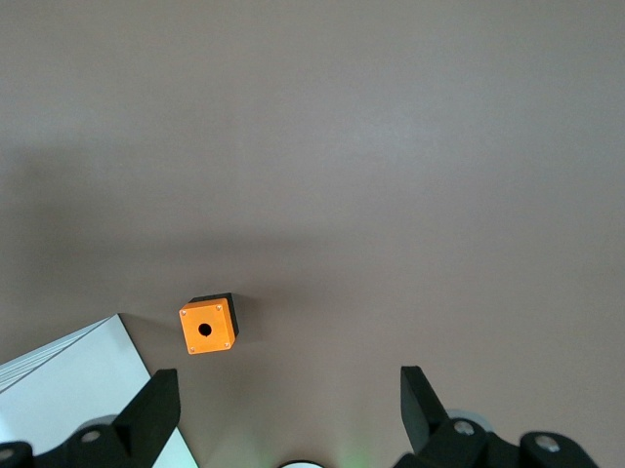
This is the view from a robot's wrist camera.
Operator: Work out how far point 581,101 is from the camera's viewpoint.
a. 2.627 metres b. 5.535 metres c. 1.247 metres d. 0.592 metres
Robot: d
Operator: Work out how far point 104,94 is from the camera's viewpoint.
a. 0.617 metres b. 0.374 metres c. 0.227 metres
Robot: a
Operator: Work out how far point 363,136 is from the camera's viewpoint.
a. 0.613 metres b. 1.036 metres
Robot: a
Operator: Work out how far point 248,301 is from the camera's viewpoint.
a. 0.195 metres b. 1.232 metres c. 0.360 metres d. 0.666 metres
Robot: d
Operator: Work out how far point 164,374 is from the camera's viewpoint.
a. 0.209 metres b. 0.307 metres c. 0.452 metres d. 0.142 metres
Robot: d
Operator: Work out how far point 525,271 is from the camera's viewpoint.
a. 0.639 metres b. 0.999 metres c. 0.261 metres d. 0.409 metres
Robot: a
